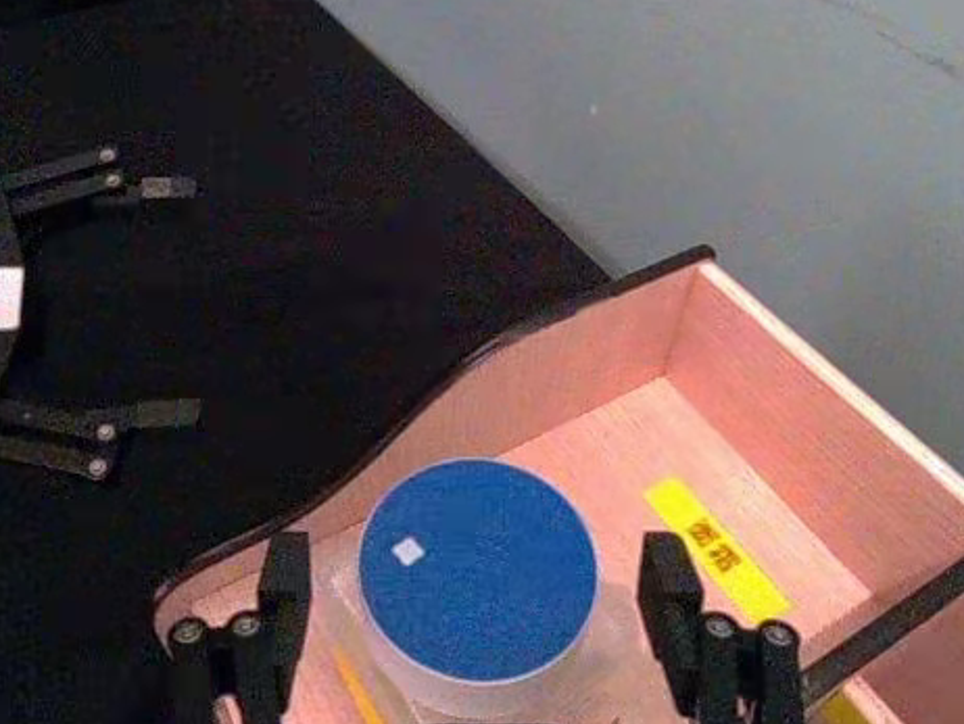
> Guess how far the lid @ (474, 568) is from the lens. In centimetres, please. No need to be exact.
18 cm
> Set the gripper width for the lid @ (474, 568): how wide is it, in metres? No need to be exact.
0.05 m
